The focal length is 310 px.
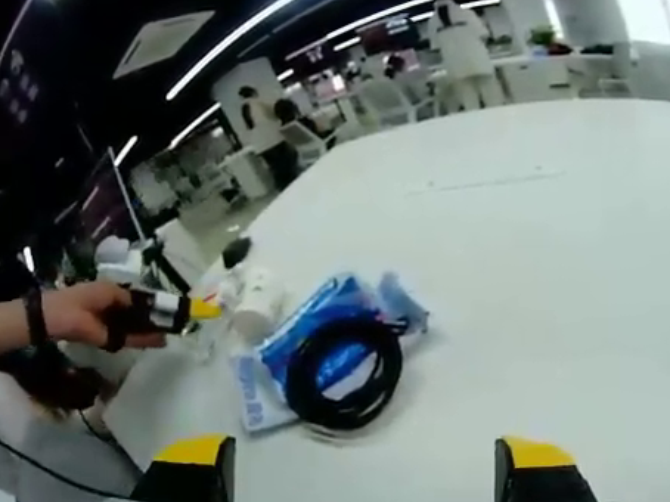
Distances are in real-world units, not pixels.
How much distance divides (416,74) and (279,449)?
10.378ft

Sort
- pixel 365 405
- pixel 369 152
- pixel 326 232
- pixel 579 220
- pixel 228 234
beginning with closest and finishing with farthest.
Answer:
1. pixel 365 405
2. pixel 579 220
3. pixel 326 232
4. pixel 369 152
5. pixel 228 234

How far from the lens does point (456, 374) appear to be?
22.7 cm

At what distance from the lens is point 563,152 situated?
1.466ft

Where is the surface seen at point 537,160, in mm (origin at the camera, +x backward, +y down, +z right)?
(-462, -178, 359)

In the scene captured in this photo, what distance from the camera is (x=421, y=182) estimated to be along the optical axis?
22.51 inches

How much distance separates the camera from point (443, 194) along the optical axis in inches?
19.47

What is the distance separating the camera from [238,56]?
4266 mm

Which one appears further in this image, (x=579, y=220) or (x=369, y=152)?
(x=369, y=152)

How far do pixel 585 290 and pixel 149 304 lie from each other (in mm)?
491

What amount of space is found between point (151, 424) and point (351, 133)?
3201 millimetres

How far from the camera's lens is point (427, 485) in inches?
6.34

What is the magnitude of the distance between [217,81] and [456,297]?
17.822 feet

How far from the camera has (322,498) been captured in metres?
0.182

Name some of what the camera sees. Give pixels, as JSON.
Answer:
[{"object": "black cable coil", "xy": [343, 372]}]

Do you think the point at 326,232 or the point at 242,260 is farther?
the point at 242,260

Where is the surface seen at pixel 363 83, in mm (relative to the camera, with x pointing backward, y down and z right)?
(-2621, -1582, 240)

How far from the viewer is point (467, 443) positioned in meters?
0.174
